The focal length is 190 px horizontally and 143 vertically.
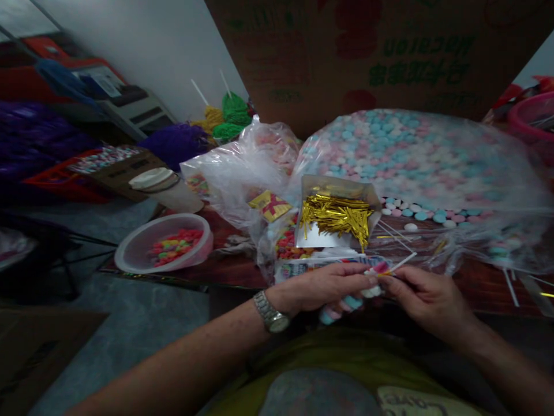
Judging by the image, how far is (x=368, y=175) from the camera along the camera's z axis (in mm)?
442

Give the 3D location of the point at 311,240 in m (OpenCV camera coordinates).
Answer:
(0.075, 0.092, 0.389)

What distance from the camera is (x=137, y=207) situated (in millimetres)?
1726

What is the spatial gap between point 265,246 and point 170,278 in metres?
0.205

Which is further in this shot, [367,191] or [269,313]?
[367,191]

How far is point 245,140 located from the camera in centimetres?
50.3

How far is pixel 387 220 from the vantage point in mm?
390

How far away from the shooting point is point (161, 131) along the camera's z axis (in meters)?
2.061

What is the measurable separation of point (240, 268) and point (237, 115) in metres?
1.874

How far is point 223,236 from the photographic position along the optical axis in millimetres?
486

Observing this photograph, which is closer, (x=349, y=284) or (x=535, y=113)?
(x=349, y=284)

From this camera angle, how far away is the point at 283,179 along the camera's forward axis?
0.469m

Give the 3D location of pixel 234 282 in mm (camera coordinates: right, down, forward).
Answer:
(-76, 192, 390)

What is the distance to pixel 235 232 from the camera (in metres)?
0.486

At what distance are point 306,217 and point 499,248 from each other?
0.389 m

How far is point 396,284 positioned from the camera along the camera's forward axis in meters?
0.186

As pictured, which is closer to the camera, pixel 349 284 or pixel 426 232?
pixel 349 284

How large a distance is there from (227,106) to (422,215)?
201.6cm

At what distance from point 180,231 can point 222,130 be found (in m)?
1.623

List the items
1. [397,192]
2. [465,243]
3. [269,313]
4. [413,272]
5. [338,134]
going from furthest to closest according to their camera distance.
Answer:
[338,134] → [397,192] → [465,243] → [269,313] → [413,272]

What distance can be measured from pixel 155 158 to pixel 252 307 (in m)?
1.881

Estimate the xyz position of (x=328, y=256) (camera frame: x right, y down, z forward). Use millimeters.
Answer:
(97, 120, 334)

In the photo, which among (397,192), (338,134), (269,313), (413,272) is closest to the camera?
(413,272)
